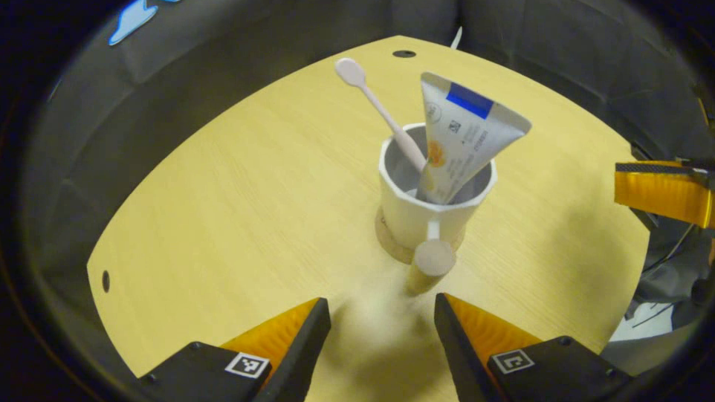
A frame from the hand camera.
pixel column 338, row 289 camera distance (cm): 22.0
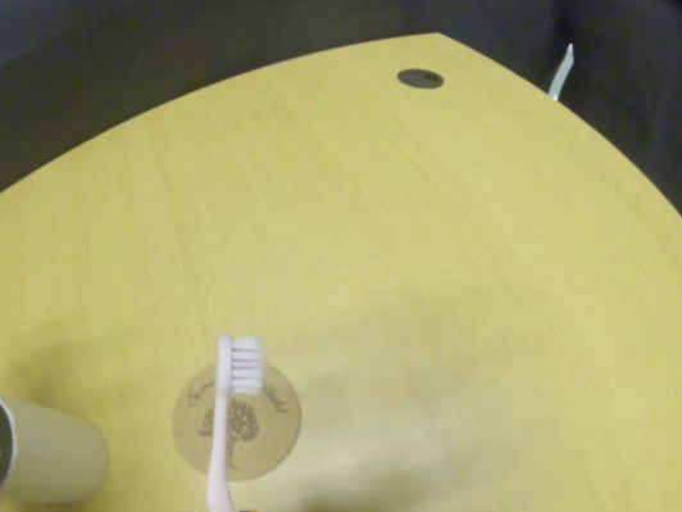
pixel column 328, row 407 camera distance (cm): 25.9
